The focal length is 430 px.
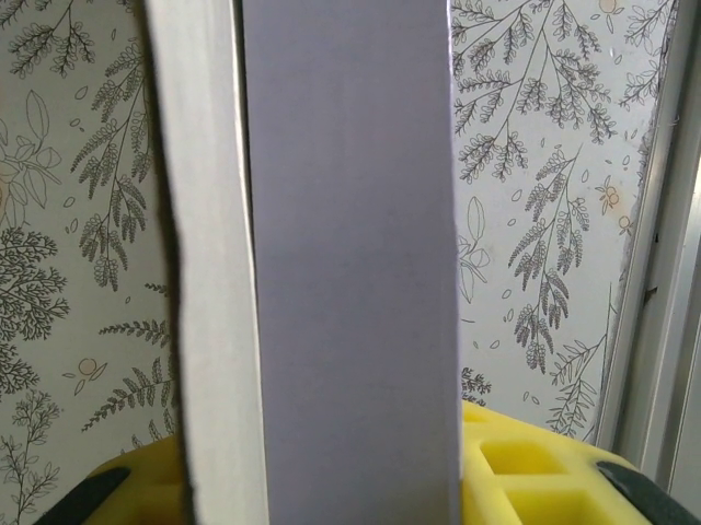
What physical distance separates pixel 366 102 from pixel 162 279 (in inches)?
6.40

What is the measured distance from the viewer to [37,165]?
0.182 metres

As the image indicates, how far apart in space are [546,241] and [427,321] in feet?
0.574

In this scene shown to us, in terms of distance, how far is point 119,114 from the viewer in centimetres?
18.6

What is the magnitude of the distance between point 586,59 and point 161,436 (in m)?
0.269

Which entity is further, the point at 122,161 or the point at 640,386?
the point at 640,386

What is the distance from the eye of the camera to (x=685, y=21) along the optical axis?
214 millimetres

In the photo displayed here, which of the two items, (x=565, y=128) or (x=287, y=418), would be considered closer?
(x=287, y=418)

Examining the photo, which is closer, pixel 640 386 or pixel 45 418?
pixel 45 418

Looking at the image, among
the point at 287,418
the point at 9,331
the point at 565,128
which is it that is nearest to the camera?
the point at 287,418

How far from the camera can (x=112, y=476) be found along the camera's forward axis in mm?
62

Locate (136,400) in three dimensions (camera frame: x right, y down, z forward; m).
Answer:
(-0.096, 0.061, 0.187)

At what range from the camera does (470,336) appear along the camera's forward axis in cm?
20.3

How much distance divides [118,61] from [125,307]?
0.108 m

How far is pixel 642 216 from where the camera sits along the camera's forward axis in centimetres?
21.2

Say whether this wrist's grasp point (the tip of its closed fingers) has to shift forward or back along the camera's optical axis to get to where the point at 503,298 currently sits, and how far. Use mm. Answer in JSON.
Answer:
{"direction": "forward", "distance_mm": 111}

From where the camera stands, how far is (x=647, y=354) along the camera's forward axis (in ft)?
0.699

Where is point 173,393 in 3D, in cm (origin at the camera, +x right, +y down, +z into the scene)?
(-8.1, 5.8, 19.0)

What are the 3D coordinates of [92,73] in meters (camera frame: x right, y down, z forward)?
(-0.114, -0.083, 0.184)

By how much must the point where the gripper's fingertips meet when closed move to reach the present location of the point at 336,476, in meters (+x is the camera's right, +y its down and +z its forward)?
(-0.004, -0.007, -0.038)

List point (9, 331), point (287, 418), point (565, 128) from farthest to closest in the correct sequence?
point (565, 128), point (9, 331), point (287, 418)

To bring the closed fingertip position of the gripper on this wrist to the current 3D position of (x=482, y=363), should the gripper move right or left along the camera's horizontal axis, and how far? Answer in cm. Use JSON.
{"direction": "right", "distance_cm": 6.0}

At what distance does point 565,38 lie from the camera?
0.680 ft

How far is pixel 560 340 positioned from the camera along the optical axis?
208 mm

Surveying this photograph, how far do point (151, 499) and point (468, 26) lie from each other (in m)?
0.220

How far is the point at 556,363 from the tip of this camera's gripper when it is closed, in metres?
0.151
